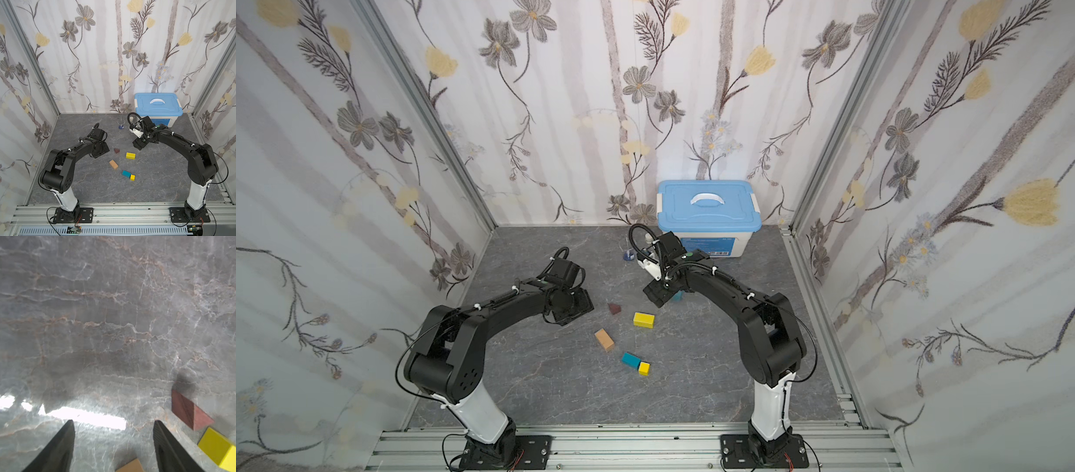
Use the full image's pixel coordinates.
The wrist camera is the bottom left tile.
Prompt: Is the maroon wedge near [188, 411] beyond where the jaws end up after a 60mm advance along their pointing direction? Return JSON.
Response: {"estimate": false}

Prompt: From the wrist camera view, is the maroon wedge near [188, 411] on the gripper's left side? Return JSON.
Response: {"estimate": false}

